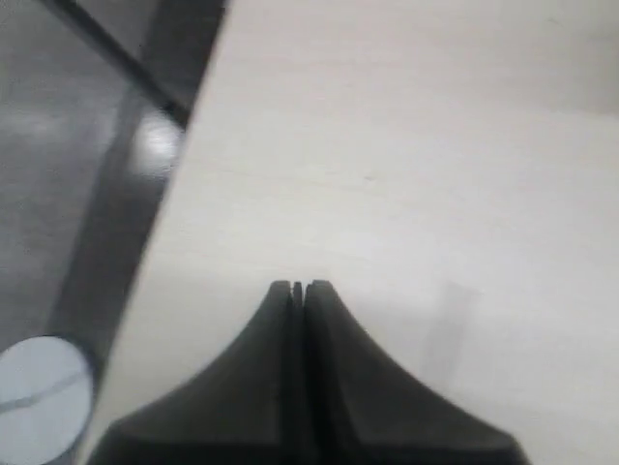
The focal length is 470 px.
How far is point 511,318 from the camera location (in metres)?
0.28

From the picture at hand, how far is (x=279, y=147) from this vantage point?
1.057ft

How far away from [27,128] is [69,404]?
759 millimetres

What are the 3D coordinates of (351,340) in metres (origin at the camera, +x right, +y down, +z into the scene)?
(0.008, 0.024, 0.089)

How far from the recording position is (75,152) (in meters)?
1.27

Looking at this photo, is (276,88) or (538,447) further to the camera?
(276,88)

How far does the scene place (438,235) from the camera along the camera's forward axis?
294 millimetres

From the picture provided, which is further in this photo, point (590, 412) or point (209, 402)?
point (590, 412)

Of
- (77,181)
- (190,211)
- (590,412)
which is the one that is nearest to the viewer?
(590,412)

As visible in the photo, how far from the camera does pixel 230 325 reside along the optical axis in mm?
299

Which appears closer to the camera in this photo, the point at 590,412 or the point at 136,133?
the point at 590,412

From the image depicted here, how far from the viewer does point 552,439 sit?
0.26 m

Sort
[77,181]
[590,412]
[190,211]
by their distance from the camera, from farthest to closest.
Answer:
[77,181]
[190,211]
[590,412]

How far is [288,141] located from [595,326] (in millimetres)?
214

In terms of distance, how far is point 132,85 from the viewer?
1.29 m

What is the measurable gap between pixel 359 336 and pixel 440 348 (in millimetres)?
208

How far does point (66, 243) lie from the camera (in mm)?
1215

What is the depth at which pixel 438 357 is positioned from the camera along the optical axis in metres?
0.28

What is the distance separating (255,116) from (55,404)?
34.05 inches

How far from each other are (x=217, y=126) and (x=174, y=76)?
3.698 feet

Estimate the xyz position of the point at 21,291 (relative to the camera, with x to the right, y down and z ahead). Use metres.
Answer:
(-0.715, 0.200, 1.203)

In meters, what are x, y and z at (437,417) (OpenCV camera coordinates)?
(0.017, 0.027, 0.062)

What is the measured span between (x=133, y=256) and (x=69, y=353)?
0.28 m
